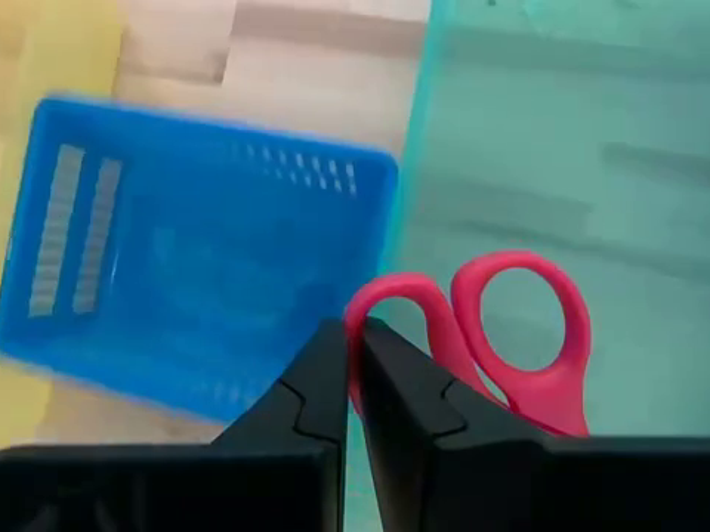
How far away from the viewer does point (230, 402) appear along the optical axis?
18.8 cm

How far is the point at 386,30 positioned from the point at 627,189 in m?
0.13

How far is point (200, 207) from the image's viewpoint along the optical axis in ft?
0.78

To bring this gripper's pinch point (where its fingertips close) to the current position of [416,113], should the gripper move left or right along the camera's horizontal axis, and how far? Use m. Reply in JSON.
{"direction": "right", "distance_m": 0.027}

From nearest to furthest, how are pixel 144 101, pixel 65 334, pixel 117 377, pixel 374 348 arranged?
pixel 374 348
pixel 117 377
pixel 65 334
pixel 144 101

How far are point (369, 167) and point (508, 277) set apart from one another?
8.9 centimetres

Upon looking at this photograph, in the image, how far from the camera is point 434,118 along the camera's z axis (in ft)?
0.75

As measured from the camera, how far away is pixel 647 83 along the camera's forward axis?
0.22 m

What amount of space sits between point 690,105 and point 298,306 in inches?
7.69

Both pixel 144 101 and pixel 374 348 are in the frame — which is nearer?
pixel 374 348

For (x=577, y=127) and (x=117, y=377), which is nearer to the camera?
(x=117, y=377)

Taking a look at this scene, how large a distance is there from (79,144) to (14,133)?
0.08 metres

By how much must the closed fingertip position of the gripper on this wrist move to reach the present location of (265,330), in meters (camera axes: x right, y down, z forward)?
(-0.046, 0.014, 0.127)

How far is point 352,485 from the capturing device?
0.769ft

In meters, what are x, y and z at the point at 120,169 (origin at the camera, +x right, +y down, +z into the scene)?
(-0.119, -0.049, 0.234)

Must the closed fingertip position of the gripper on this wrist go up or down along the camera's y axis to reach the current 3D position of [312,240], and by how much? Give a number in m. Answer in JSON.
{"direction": "up", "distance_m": 0.030}

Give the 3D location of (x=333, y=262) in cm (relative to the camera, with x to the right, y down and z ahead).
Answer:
(-1.1, -0.2, 23.2)

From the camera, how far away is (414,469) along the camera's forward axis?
7.1 centimetres

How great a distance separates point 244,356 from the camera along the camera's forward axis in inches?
9.25

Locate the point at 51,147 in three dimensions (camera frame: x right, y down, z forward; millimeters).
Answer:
(-129, -51, 193)

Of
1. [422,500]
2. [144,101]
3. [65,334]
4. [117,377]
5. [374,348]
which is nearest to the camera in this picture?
[422,500]

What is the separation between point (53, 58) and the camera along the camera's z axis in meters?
0.25

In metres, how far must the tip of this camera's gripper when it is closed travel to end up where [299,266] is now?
0.13

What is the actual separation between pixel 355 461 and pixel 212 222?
0.14m

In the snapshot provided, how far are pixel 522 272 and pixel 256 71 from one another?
161 mm

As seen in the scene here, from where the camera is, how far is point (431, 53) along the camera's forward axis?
22.8cm
